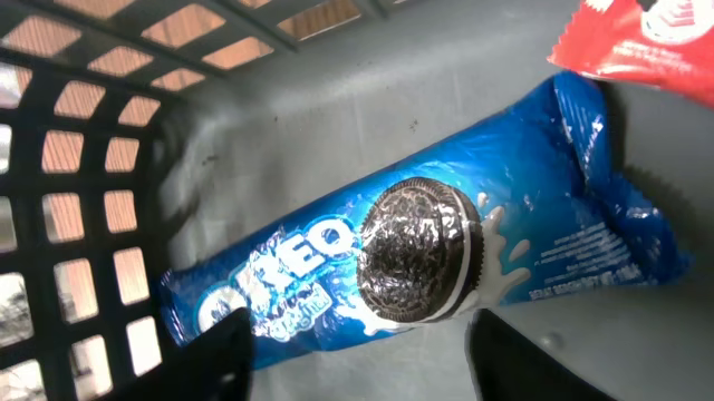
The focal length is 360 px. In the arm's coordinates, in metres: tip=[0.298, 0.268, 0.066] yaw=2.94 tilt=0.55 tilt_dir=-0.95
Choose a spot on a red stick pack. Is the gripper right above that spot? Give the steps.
Red stick pack: at (630, 42)
Spot straight below the gripper: (387, 298)
Offset right in the picture ≈ 0.063 m
Offset up in the picture ≈ 0.076 m
Picture right, in the arm's axes = (cos(yaw), sin(yaw)) = (cos(2.94), sin(2.94)) = (-0.980, 0.200)
Picture up, in the arm's axes = (-sin(yaw), cos(yaw)) = (-0.200, -0.980)
Move = offset right × picture right + offset up × picture up = 0.063 × (-0.980, 0.200) + 0.076 × (-0.200, -0.980) = (-0.077, -0.062) m
New position = tip + move = (0.298, 0.268) + (-0.077, -0.062) = (0.221, 0.206) m
Distance to move = √((-0.077)² + (-0.062)²) = 0.099 m
Lined up (within 0.02 m)? 0.099 ≥ 0.02, so no
